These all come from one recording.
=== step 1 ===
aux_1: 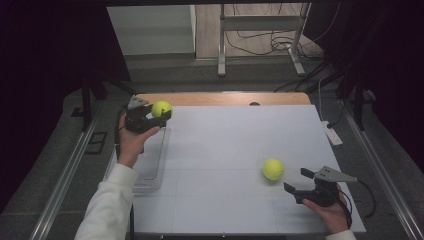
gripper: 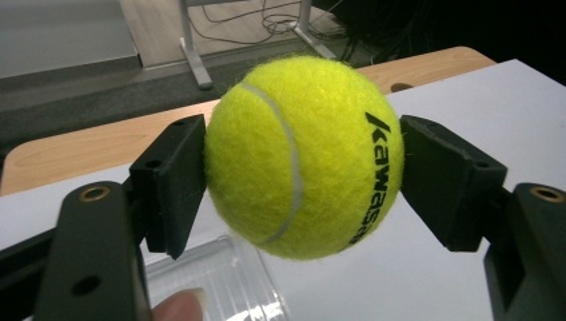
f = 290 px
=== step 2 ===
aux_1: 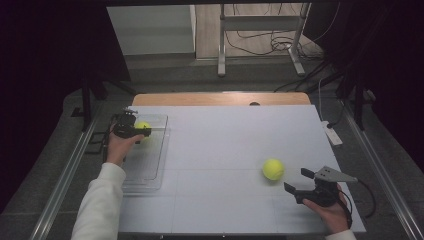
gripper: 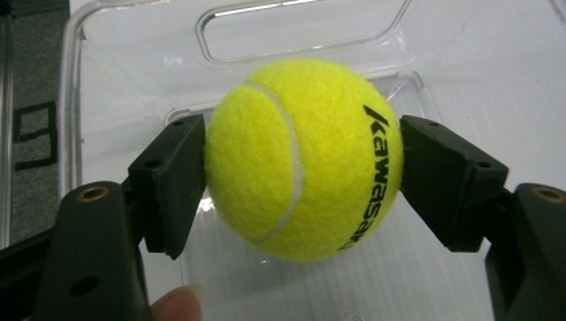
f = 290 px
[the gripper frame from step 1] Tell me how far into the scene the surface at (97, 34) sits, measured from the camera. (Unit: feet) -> 5 ft or so.
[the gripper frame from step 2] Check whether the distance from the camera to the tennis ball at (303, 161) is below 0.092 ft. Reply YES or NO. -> NO
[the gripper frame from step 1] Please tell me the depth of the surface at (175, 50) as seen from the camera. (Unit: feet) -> Depth: 6 ft.
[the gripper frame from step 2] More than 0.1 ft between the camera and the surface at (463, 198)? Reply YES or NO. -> YES
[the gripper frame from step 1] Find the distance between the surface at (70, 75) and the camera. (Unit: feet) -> Roughly 5 ft from the viewpoint.
